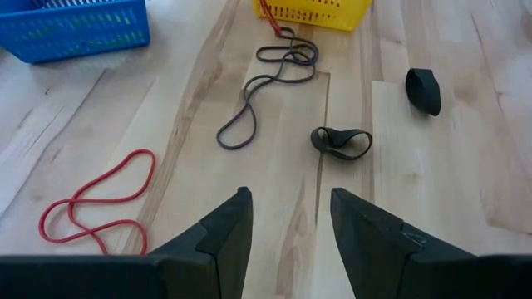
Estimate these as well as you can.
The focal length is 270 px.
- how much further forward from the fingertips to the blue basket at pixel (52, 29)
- Approximately 17.4 centimetres
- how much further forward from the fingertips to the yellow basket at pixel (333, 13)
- Approximately 24.5 centimetres
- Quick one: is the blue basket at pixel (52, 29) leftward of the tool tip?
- Yes
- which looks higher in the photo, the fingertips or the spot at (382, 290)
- The fingertips
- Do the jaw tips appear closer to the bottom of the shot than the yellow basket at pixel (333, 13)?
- Yes
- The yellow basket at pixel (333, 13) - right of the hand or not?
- Yes
